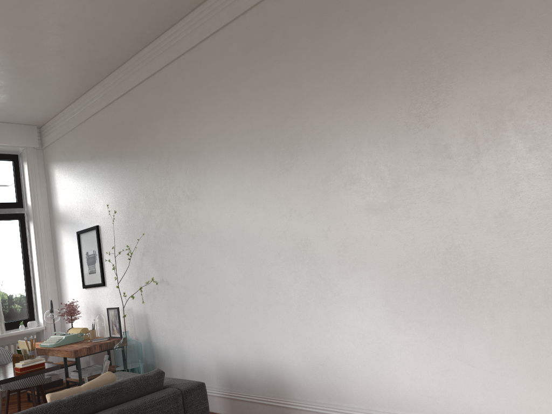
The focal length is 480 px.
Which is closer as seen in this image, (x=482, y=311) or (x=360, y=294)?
(x=482, y=311)

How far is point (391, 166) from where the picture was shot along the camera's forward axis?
3.34 m

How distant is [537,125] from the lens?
2694mm

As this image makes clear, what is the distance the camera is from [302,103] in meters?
3.87

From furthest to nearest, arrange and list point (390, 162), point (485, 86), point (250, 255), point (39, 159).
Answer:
point (39, 159) → point (250, 255) → point (390, 162) → point (485, 86)

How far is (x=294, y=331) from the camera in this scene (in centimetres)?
403

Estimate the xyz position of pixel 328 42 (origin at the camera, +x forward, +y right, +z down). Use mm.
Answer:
(3674, 400, -1342)

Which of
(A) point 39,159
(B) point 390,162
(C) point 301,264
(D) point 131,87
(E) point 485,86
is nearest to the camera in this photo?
(E) point 485,86

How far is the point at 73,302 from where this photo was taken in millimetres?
6525

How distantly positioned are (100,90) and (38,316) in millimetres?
3664

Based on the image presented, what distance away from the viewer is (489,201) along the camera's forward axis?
289 centimetres

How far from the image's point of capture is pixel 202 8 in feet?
15.3

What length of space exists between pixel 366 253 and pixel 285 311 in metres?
0.99

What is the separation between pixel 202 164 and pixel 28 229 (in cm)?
422

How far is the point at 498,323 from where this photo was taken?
113 inches

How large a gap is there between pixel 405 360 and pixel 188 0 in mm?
3753

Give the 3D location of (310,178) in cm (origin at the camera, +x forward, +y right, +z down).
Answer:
(384, 28, -32)

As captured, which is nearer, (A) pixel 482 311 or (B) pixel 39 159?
(A) pixel 482 311

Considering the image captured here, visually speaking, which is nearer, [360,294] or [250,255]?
[360,294]

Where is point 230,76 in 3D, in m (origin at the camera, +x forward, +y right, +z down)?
(4.46, -0.43, -1.31)

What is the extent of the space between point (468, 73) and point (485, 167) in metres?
0.60

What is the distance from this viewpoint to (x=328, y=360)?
3795 millimetres

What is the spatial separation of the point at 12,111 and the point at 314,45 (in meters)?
5.01
